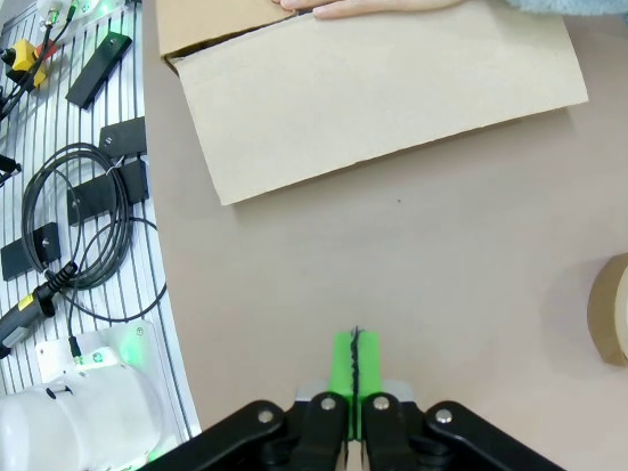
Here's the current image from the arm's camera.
The point at [112, 389] appears at a camera distance of 0.447 meters.
Seen from the camera, the point at [385, 178] lies at a depth of 0.372 meters.
Relative to the camera, the point at [392, 100] sits at a depth of 0.301 meters.
Relative to the camera, the point at [130, 97] sits at a depth of 0.606 meters.
